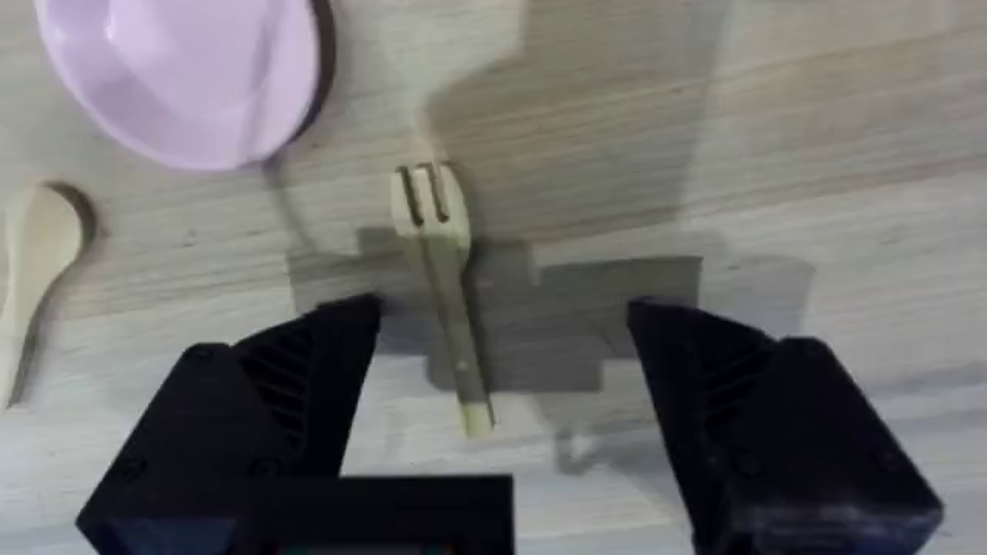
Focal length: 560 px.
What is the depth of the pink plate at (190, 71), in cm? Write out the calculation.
True size ≈ 7.5 cm
Opposite edges: (67, 84), (316, 84)
Size in the image = 316 − 67 = 249 px
Depth = focal length × true size / size in the image = 560 × 7.5 / 249 = 16.9 cm
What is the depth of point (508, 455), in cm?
23.9
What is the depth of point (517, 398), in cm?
22.6
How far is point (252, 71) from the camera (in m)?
0.168
